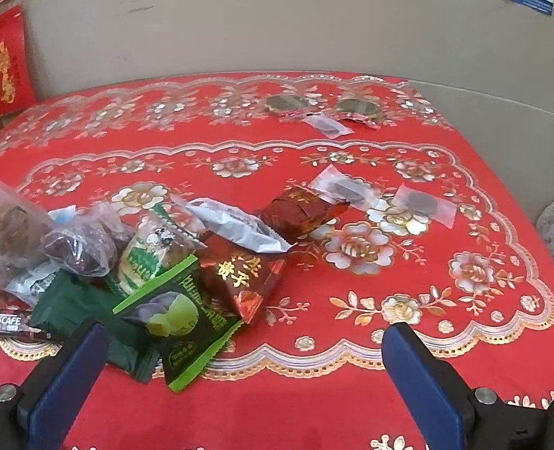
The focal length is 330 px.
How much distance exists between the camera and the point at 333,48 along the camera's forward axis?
1.950ft

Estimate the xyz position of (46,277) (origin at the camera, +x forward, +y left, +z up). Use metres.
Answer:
(0.199, 0.170, -0.038)

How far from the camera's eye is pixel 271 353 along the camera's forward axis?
193 millimetres

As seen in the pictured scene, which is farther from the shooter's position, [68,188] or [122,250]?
[68,188]

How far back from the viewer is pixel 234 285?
202 millimetres

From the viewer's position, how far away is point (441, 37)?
1.849 ft

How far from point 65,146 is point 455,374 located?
499 millimetres

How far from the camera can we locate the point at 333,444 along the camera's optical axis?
150 millimetres

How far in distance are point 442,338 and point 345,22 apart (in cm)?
59.7

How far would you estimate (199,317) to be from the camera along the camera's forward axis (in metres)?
0.176

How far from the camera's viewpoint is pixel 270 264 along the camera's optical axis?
0.707ft

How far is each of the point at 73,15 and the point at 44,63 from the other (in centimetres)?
13.9

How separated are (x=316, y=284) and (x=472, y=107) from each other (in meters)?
0.696

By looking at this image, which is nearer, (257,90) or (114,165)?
(114,165)

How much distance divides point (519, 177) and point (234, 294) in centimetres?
97.1

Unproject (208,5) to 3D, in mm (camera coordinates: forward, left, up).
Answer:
(523, 120, 426)

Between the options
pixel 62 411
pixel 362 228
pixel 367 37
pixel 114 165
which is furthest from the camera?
pixel 367 37

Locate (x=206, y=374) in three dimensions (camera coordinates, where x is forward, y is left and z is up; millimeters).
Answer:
(180, 41, -89)

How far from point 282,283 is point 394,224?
121 mm

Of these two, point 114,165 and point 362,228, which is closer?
point 362,228

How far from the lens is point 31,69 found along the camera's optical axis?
1.787ft

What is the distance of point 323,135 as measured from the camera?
15.76 inches

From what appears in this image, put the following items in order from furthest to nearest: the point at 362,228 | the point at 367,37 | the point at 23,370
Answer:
1. the point at 367,37
2. the point at 362,228
3. the point at 23,370
